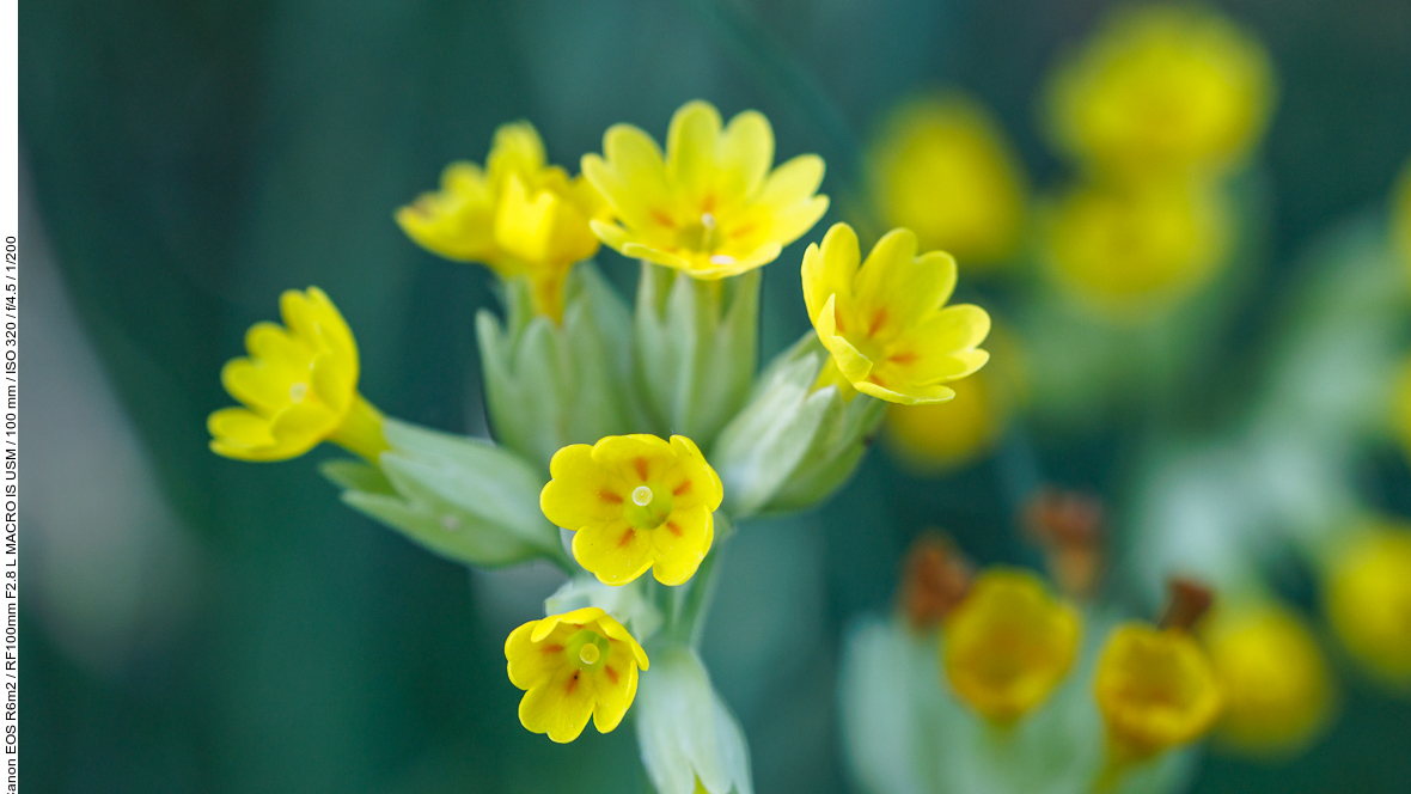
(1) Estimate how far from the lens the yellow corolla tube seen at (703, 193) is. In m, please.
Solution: 0.091 meters, roughly.
